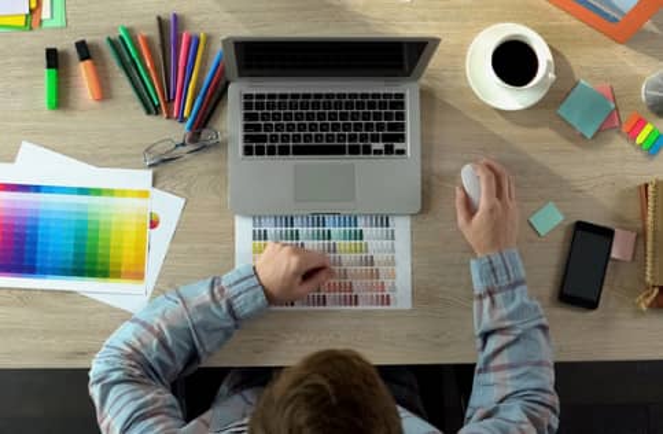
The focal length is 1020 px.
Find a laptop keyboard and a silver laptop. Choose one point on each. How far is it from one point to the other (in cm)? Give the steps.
Laptop keyboard: at (324, 125), depth: about 170.6 cm
Silver laptop: at (324, 122), depth: about 170.6 cm
Offset in the image plane: about 0.5 cm
Depth offset = 170.6 - 170.6 = 0.0 cm
Distance = sqrt(offset in the image plane^2 + depth offset^2) = sqrt(0.5^2 + 0.0^2) = 0.5 cm
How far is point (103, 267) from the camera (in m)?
1.690
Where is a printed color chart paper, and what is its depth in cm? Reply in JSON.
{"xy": [347, 253], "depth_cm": 170.7}
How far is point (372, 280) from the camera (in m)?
1.705
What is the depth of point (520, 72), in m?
1.709
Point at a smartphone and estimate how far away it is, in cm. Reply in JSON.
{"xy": [586, 265], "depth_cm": 171.3}
